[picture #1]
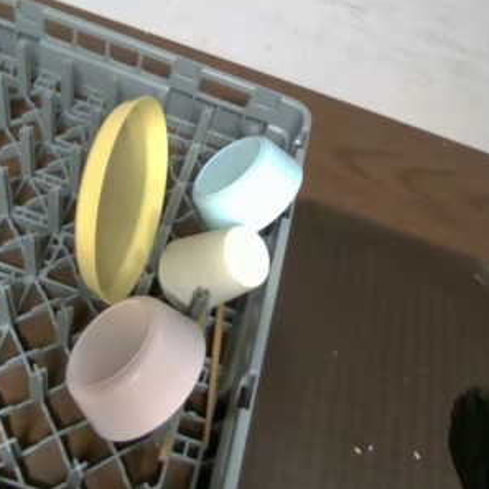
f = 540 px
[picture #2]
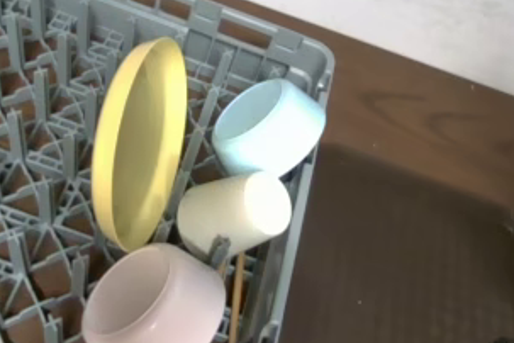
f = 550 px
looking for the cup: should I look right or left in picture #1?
left
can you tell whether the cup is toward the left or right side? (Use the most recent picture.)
left
